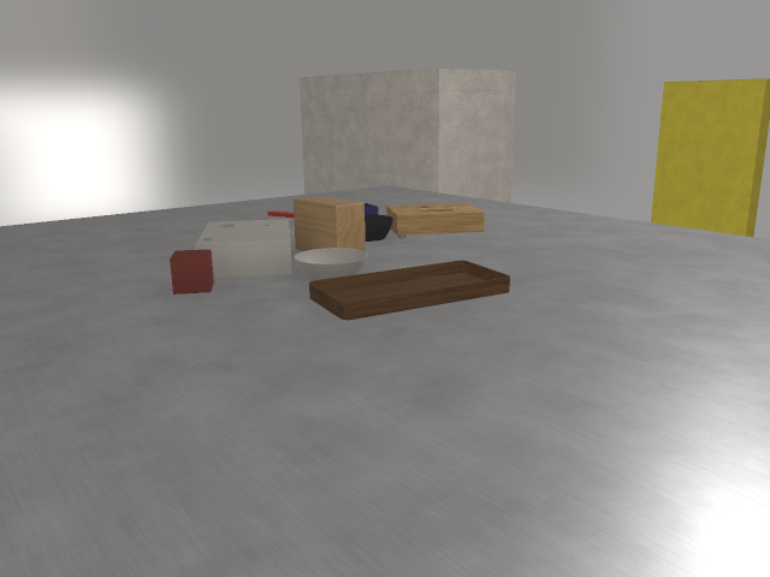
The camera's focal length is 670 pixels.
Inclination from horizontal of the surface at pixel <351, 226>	90 degrees
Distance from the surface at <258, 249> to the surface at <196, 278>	3.6 in
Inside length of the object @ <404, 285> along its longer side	7.5 in
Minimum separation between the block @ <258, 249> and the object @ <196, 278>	0.9 in
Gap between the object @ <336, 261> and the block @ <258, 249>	0.6 in
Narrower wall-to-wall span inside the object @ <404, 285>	3.4 in
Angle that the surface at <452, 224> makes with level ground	90 degrees
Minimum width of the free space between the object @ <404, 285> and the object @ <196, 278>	4.4 in
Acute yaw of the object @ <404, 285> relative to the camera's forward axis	62 degrees
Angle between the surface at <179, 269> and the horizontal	90 degrees
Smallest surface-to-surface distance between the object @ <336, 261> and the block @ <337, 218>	2.4 in
